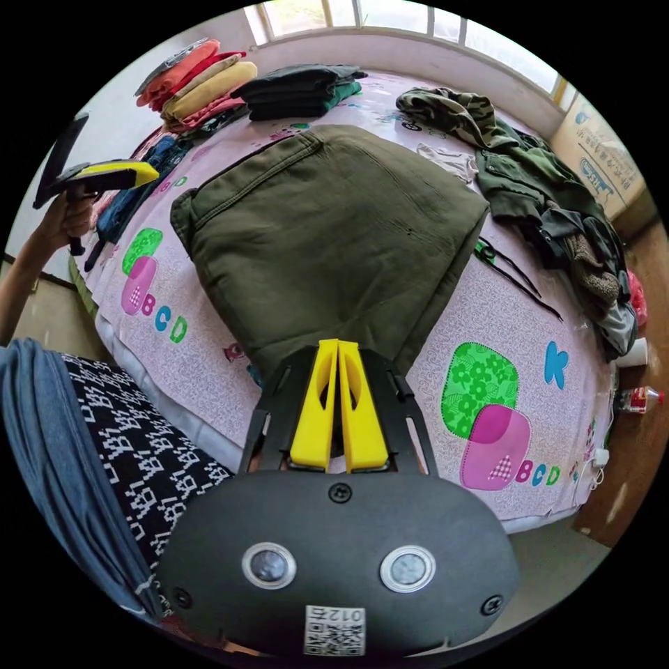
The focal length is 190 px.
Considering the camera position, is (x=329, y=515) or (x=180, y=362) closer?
(x=329, y=515)

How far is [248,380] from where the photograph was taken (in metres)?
0.262

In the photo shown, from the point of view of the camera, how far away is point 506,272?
10.73 inches

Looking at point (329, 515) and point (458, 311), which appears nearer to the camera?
point (329, 515)

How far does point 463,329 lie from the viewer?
26.5cm

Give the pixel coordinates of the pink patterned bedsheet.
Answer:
(529, 335)

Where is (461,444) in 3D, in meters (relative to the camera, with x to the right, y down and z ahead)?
(0.186, 0.155, 0.231)

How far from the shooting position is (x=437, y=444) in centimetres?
23.5

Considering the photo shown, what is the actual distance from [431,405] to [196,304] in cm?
41.0

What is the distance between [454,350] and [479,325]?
0.066 m

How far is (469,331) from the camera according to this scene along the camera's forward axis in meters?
0.264

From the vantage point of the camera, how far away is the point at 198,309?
0.284m

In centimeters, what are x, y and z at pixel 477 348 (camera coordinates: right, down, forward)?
(22.2, 1.2, 26.0)

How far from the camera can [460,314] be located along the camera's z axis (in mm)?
269

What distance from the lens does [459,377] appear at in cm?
25.3

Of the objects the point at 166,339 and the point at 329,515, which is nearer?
the point at 329,515

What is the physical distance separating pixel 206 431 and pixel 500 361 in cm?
49.1

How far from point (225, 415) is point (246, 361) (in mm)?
90
